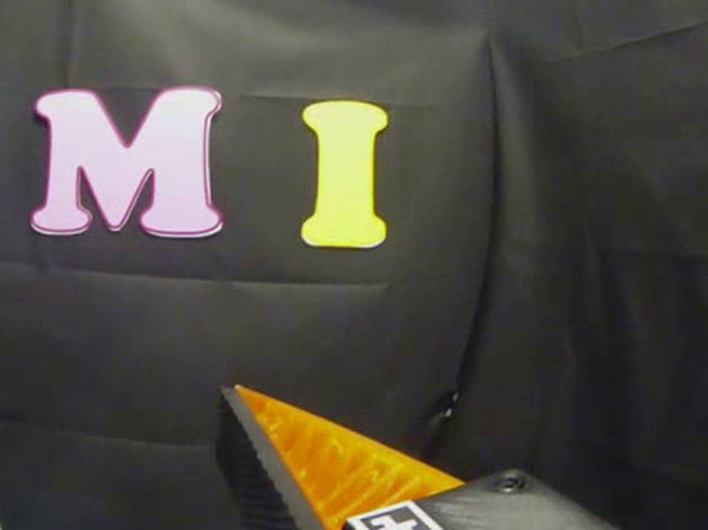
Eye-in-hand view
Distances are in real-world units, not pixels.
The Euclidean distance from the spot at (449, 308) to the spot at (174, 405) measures 531 millimeters.
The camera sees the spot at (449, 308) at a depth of 1032 millimeters.
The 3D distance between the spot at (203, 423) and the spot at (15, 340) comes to 383 millimeters.
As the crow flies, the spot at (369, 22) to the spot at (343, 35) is 68 millimeters.
